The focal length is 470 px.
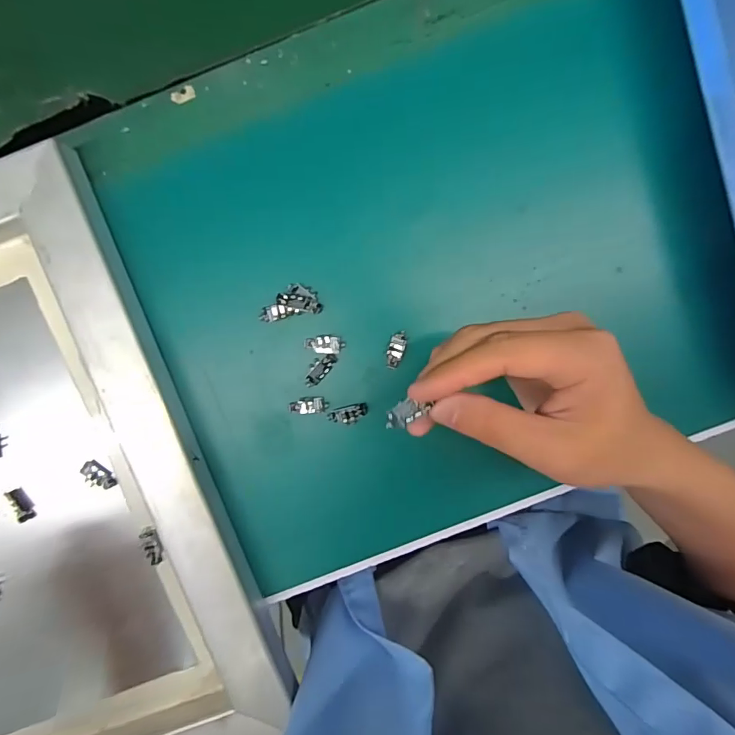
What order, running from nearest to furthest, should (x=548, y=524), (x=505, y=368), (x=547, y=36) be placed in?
(x=505, y=368) → (x=547, y=36) → (x=548, y=524)

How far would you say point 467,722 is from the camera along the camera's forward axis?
274mm

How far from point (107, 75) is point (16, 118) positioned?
88 mm

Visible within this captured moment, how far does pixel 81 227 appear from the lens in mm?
287

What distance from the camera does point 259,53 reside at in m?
0.31

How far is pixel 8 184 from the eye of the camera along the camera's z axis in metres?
0.29

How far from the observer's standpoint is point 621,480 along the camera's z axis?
9.00 inches

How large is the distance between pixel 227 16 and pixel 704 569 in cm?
59.1

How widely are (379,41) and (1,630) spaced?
20.10 inches

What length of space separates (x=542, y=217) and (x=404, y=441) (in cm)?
20.3

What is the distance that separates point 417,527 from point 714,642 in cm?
19.3

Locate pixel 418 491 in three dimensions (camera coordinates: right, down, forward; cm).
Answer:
(4.1, 10.0, 37.9)

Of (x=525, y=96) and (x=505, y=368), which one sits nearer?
(x=505, y=368)

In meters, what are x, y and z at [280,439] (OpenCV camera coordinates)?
(-0.061, 0.051, 0.328)

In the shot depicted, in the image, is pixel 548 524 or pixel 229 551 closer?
pixel 229 551

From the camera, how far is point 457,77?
31.9 centimetres

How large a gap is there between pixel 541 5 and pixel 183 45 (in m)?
0.30

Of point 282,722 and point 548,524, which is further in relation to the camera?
point 548,524

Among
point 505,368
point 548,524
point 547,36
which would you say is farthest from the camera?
point 548,524

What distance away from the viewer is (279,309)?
1.018 ft

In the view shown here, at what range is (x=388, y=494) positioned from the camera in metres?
0.37

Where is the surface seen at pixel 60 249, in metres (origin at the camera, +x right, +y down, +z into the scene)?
(-0.188, -0.072, 0.287)

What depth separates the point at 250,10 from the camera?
0.45m
